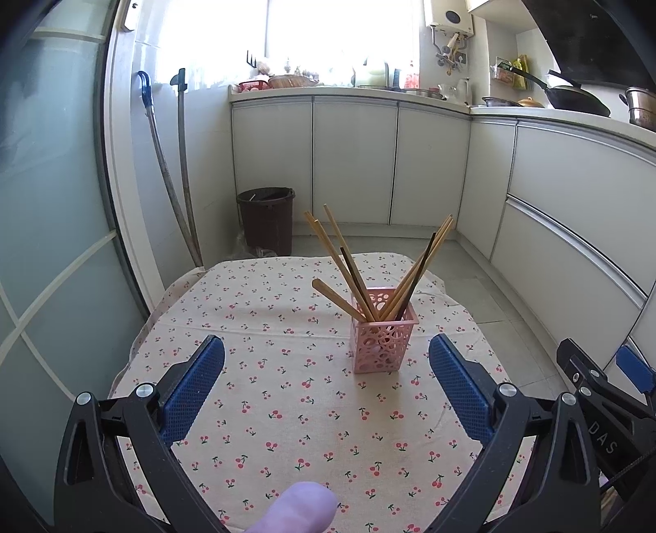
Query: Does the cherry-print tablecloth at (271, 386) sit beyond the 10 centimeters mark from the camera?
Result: yes
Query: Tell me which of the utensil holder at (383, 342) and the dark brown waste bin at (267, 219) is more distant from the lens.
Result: dark brown waste bin
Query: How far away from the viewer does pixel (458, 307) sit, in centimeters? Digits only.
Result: 46.4
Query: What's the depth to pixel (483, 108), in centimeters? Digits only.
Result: 84.3
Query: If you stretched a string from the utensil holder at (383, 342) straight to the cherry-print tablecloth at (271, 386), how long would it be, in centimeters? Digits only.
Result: 16.4
